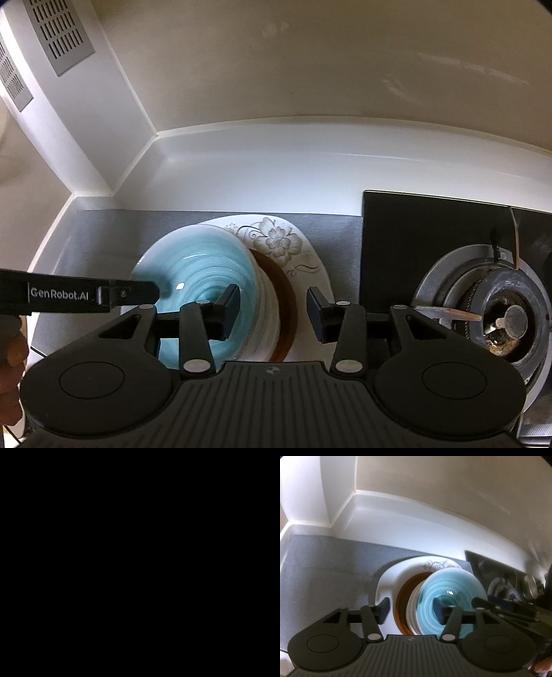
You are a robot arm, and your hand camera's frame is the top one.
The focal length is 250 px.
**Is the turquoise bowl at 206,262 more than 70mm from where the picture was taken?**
yes

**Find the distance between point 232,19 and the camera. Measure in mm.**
222mm

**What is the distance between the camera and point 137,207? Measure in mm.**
373mm

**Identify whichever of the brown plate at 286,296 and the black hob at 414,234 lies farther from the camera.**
the black hob

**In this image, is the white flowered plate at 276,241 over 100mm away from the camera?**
yes

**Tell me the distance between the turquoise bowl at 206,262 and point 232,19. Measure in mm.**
273mm

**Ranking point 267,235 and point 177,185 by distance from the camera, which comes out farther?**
point 177,185

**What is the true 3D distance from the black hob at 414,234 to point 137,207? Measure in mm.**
388mm

